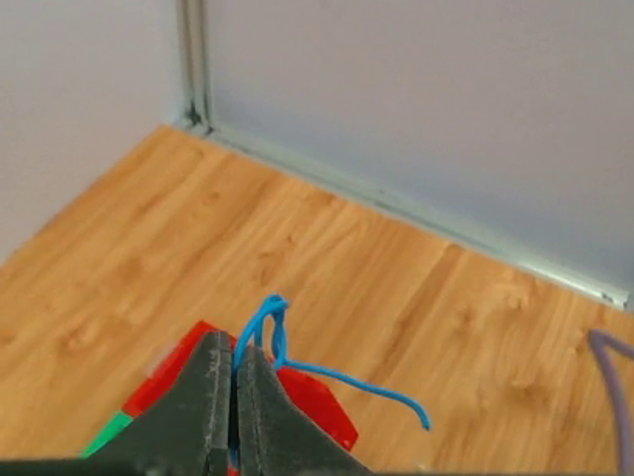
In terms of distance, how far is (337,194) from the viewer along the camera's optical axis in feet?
2.914

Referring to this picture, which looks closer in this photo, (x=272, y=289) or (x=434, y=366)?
(x=434, y=366)

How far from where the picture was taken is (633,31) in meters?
0.690

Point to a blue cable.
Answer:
(346, 379)

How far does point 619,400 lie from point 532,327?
0.366 feet

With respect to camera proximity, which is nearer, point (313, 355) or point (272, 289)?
point (313, 355)

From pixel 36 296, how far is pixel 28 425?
16.6 cm

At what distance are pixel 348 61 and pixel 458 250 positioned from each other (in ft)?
0.889

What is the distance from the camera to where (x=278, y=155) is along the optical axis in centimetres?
98.4

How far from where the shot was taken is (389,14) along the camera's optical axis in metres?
0.793

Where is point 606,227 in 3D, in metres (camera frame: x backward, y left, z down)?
(-0.835, -0.338, -0.011)

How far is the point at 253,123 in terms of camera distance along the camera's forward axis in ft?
3.263

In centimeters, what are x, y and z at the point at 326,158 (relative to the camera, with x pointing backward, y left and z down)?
(-97.3, -1.0, -11.2)

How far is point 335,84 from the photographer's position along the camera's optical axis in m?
0.886

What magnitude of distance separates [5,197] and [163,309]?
223 mm

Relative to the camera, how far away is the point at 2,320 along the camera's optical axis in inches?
27.88

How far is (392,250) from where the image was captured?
82.9cm
